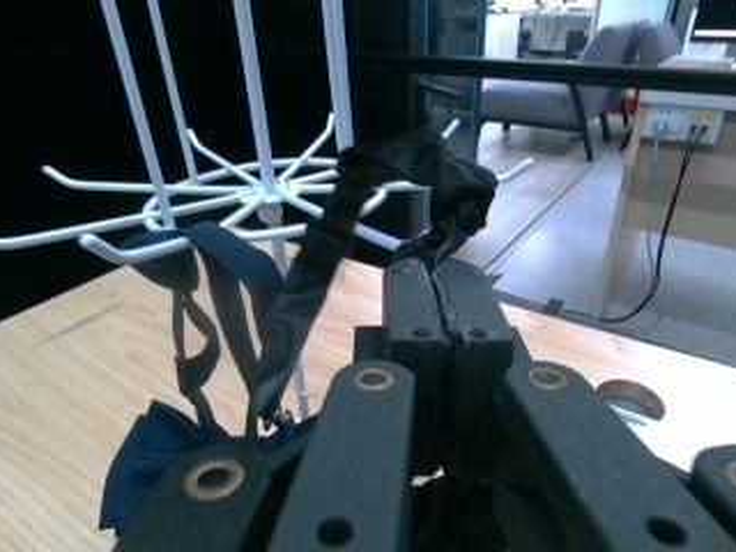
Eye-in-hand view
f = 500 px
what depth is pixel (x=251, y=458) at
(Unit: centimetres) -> 6.1 cm
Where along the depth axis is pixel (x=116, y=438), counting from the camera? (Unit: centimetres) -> 36.5 cm
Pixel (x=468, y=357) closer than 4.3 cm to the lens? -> No
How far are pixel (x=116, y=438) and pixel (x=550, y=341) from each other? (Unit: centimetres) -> 35.9 cm
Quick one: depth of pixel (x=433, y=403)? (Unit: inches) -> 3.3 in
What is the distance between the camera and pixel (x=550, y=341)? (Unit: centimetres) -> 44.3 cm
